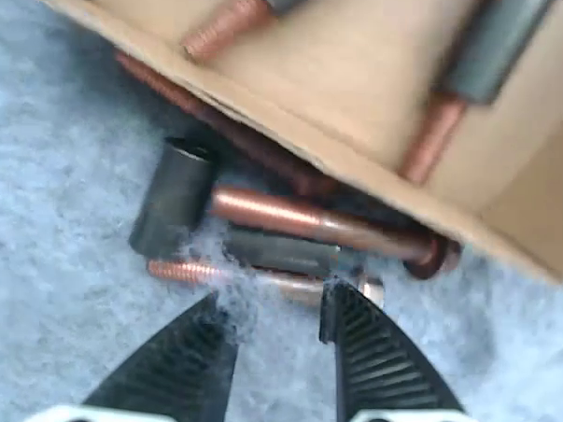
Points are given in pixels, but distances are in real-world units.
Operator: Any idea how far the point at (117, 92) is from the point at (407, 158)? Round it.
Robot: They're about 4 inches apart.
Operator: The point at (521, 65) is how far from the camera? Round it.
Robot: Roughly 5 inches.
Operator: For this image, is the point at (147, 180) less than 3.4 inches away from the camera? Reply YES or NO.
Robot: NO
Operator: Is the point at (98, 43) nearer the camera than the point at (55, 305), or is it the reverse?
Robot: The point at (98, 43) is the nearer one.
Operator: Can you estimate how far the point at (223, 52) is from the point at (521, 65)? Round it.
Robot: About 3 inches.
Operator: Along the viewing direction, how far away is the point at (223, 52)? Round it.
Robot: Maybe 5 inches.
Operator: Give the depth of the point at (407, 158) relative to the camera. Round it.
Robot: Estimated at 5 inches.
